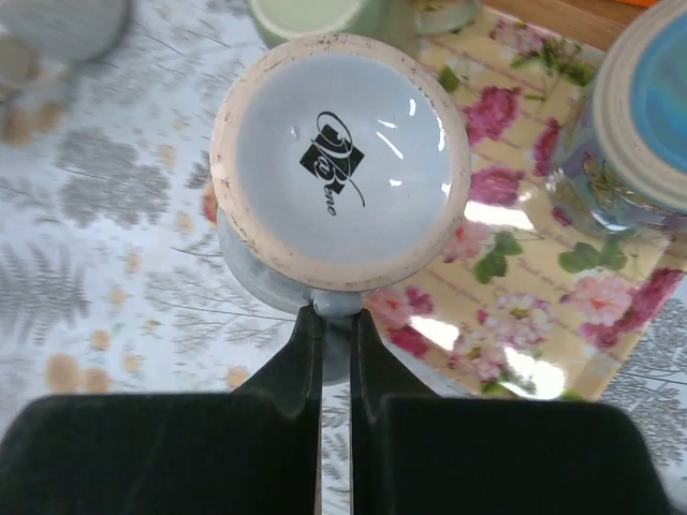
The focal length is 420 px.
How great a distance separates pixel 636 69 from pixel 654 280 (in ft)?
0.473

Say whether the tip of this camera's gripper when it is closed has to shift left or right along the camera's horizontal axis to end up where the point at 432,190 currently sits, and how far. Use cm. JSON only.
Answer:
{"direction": "right", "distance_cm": 2.4}

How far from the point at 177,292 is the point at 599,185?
303 millimetres

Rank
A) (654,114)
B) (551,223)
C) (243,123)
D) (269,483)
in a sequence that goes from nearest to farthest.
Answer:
1. (269,483)
2. (243,123)
3. (654,114)
4. (551,223)

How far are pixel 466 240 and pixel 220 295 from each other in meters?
0.192

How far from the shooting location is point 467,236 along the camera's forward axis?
274mm

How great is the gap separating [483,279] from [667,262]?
0.101 m

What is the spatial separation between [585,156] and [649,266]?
11.9cm

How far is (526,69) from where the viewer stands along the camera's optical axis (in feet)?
0.864

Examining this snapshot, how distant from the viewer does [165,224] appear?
34.8 centimetres

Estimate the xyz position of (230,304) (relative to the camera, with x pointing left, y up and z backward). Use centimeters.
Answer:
(8.9, -3.3, -33.1)

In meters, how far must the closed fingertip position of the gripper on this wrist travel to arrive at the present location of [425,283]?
0.145

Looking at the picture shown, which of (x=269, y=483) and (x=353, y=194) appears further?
(x=353, y=194)

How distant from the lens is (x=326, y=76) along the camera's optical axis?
103 mm

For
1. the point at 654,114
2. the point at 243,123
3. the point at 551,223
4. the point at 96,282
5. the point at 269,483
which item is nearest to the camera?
the point at 269,483

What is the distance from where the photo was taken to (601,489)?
0.096 feet

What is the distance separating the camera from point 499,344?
27.0cm

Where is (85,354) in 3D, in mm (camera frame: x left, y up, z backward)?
(232, -83, -375)

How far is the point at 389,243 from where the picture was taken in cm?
10.5

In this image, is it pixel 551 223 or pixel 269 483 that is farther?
pixel 551 223

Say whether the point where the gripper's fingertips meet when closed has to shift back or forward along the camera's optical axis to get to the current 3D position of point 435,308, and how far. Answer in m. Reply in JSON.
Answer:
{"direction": "forward", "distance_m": 0.132}

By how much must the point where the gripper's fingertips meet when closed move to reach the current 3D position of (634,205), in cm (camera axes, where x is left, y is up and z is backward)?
(-11.4, 4.1, -1.2)

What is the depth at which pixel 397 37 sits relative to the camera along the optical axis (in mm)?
238

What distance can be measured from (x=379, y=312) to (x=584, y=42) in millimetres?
207

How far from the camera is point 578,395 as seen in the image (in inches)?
9.96

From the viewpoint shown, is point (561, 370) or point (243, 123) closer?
point (243, 123)

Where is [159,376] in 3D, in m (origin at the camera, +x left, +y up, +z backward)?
(0.155, -0.096, -0.352)
